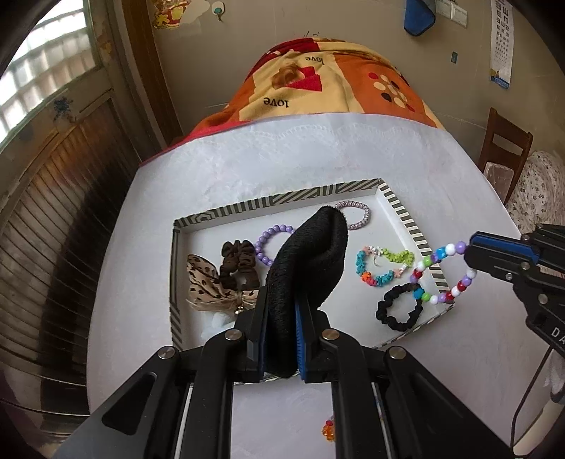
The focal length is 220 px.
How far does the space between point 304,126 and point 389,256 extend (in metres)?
0.28

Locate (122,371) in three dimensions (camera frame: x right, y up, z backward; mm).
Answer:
(-218, -184, -193)

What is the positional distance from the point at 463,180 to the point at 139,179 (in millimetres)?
715

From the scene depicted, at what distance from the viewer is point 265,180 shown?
351mm

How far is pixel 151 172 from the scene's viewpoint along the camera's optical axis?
0.38 metres

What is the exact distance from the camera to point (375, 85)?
1.357 ft

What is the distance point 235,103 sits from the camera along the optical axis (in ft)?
1.48

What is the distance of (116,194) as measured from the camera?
1.415ft

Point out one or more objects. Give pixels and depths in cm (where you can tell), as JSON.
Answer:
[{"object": "shallow striped-rim tray", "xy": [296, 198], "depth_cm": 31.4}, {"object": "colourful flower bracelet", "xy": [382, 265]}, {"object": "leopard bow", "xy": [208, 286], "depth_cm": 23.0}, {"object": "wooden chair", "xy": [505, 151]}, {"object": "multicolour bead bracelet", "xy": [441, 278]}, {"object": "black fabric headband", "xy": [311, 261], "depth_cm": 11.5}]

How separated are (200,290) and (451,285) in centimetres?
34.3

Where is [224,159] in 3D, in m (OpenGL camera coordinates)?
(-0.104, 0.140, -0.364)

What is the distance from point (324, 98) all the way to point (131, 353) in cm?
56.8

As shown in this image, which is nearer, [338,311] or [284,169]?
[338,311]

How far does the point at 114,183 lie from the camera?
1.394 feet

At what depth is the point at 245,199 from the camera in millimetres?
347

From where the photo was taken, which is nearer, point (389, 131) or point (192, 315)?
point (192, 315)

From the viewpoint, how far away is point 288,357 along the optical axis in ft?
0.30

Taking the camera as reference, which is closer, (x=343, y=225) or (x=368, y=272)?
(x=343, y=225)
